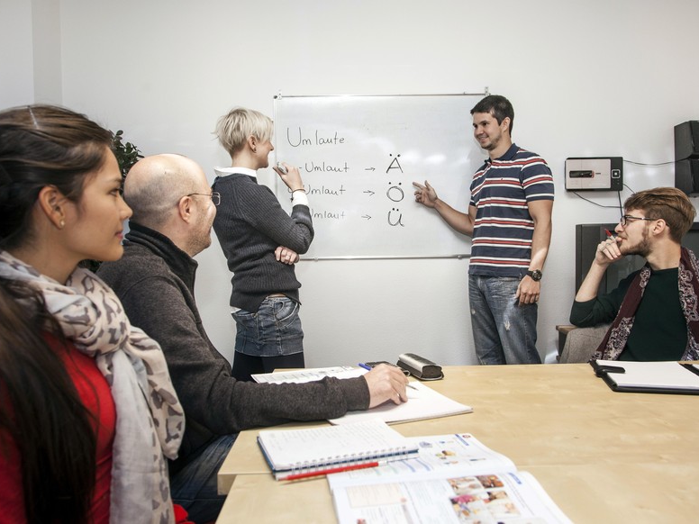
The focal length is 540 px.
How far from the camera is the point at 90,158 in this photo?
91 centimetres

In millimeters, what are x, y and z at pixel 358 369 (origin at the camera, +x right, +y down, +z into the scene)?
(24, 306, 1535)

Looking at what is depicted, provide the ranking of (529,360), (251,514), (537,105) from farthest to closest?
(537,105), (529,360), (251,514)

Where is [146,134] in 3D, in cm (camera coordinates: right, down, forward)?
(-119, -75, 313)

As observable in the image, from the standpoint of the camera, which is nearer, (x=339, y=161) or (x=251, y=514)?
(x=251, y=514)

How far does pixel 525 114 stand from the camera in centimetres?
320

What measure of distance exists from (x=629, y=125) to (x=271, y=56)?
7.01ft

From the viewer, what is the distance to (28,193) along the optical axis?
0.84m

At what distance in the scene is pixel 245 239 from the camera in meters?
2.13

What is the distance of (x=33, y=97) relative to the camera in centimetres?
285

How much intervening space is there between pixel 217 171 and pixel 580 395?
1.53 m

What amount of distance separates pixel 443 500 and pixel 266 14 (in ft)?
9.80

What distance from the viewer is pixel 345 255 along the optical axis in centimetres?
320

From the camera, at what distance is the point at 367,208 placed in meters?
3.18

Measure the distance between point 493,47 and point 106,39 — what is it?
2254mm

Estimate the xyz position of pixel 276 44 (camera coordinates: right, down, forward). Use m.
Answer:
(-0.43, -1.26, 3.12)

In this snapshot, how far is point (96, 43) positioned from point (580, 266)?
298 cm

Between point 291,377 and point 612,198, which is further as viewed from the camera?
point 612,198

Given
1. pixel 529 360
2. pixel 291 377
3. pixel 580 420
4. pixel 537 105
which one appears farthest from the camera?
pixel 537 105

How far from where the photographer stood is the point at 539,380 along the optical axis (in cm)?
148

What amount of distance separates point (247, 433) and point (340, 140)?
2.31m

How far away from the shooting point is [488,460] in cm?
93

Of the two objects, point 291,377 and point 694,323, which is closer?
point 291,377
